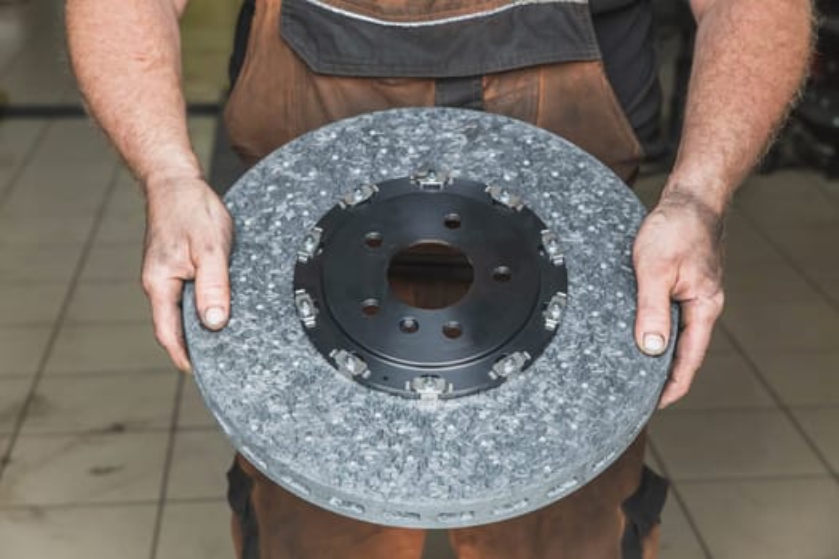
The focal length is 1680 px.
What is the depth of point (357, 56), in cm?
151.5
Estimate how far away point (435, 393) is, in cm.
131.7
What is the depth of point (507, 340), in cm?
135.4
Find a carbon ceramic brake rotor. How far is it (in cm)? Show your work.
Position in the image: (419, 420)
Edges: (184, 320), (673, 334)
Apparent size = sqrt((673 - 184)^2 + (334 - 320)^2) = 489 px
Real size: about 38.7 cm
Distance from the camera = focal length * real size / apparent size = 1680 * 38.7 / 489 = 133.0 cm
